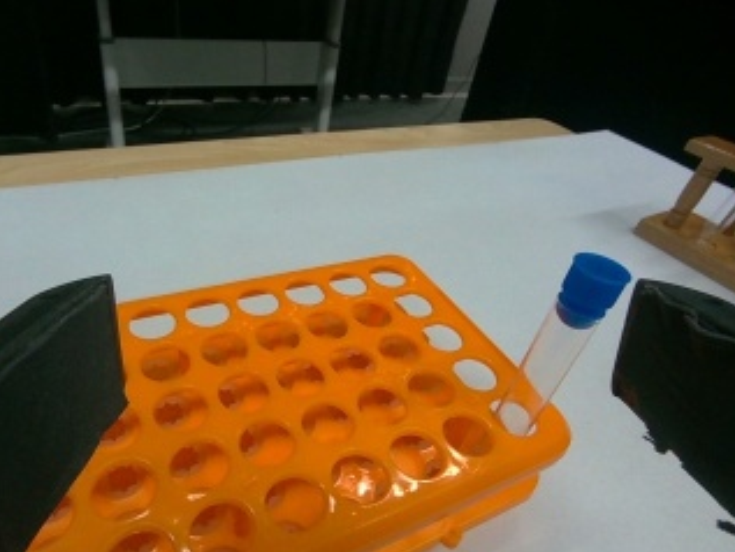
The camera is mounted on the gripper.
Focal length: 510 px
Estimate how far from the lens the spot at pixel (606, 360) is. 30.8 centimetres
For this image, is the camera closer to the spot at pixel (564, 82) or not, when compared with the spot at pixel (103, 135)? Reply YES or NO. YES
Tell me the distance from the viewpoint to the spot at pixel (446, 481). 16.7 centimetres
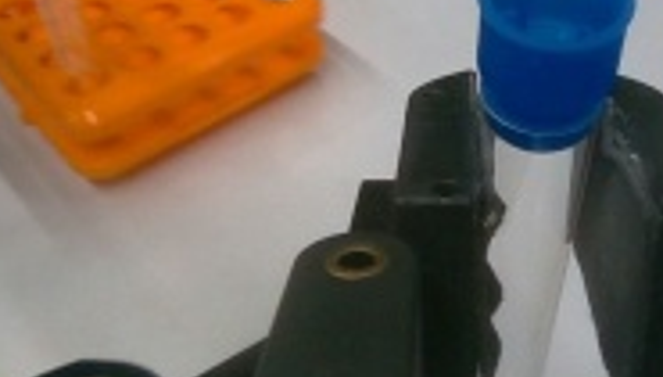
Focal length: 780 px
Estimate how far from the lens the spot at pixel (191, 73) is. 32.5 centimetres
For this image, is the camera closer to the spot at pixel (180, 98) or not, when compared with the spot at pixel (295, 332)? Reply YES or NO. NO
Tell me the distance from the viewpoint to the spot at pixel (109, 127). 31.5 centimetres
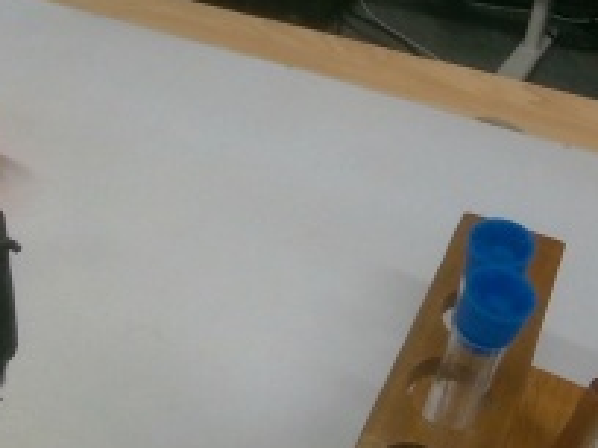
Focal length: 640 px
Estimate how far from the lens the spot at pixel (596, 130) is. 44.9 centimetres
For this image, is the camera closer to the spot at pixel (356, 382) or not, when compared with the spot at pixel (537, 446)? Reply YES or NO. NO
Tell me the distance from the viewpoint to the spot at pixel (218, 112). 43.3 centimetres
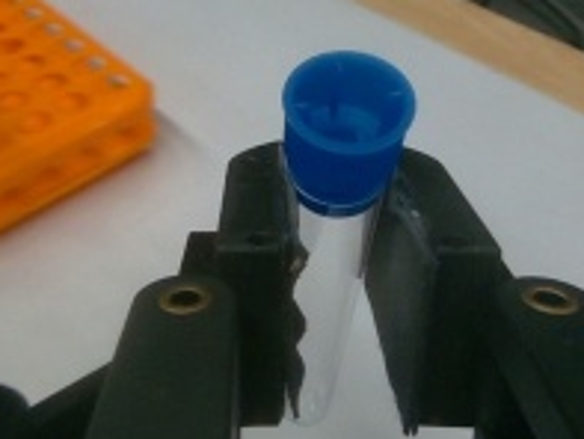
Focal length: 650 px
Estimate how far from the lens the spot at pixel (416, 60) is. 43.0 centimetres
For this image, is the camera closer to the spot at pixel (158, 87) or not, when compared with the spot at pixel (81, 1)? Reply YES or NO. YES
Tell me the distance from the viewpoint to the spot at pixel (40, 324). 28.7 centimetres
